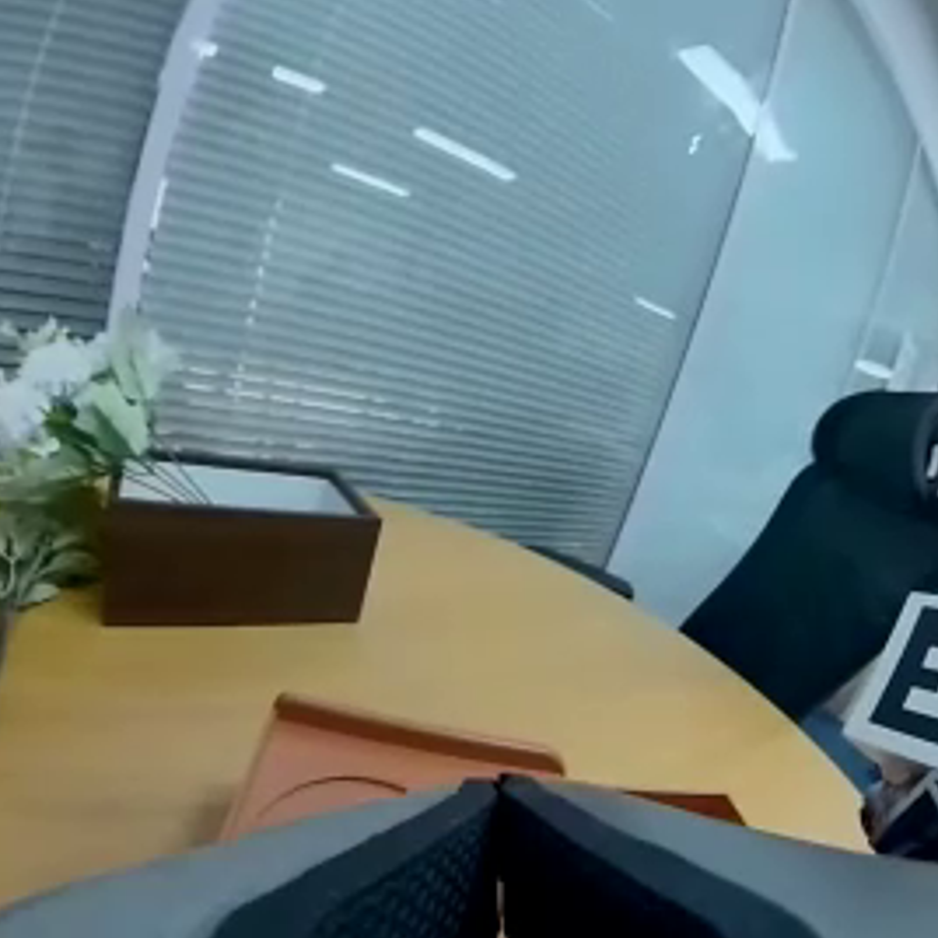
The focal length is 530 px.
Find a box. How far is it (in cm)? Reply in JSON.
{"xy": [278, 547], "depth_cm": 37.1}
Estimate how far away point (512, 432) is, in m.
0.989
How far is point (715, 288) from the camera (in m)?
1.121
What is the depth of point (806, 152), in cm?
110.9
